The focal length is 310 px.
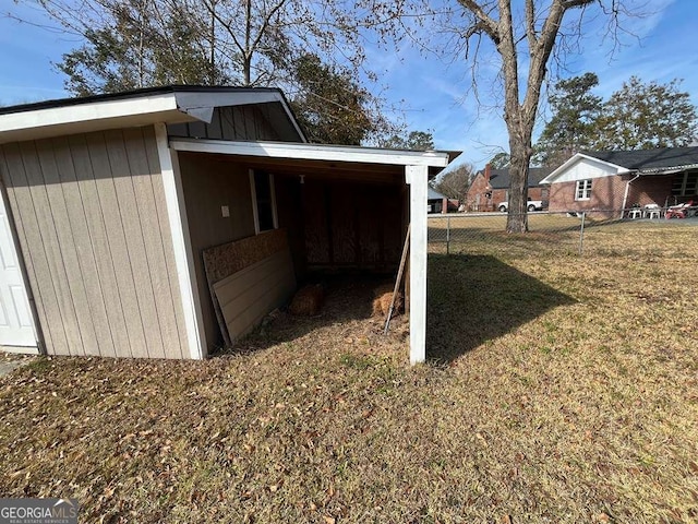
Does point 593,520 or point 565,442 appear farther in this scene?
point 565,442

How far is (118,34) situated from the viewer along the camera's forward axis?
10125 millimetres

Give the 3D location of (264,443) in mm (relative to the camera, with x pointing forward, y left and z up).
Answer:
(2418, 660, -1418)

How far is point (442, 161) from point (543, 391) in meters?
2.41

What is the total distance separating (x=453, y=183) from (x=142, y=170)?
53088 millimetres

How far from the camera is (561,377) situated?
3172 millimetres

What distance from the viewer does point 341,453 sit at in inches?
90.7

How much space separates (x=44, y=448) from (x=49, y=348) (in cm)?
206

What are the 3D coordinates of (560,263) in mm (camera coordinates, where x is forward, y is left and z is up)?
(7605, -5183, -40)

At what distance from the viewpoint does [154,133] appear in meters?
3.23

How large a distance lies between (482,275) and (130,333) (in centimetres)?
652

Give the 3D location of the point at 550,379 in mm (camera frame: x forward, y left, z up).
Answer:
(3143, -2042, -1190)

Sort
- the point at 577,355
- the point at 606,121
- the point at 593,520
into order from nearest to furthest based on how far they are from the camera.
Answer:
the point at 593,520 < the point at 577,355 < the point at 606,121

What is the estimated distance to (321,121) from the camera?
11367 mm

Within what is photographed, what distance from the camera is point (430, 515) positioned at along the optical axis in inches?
72.0

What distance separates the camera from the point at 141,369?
11.7ft

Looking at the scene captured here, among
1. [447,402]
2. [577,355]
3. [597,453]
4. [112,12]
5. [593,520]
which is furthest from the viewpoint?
[112,12]

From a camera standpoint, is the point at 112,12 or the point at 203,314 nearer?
the point at 203,314

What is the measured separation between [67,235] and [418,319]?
415 centimetres

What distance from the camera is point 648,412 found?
261 cm

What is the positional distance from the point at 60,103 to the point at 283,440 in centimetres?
361

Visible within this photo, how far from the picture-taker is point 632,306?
4.84m
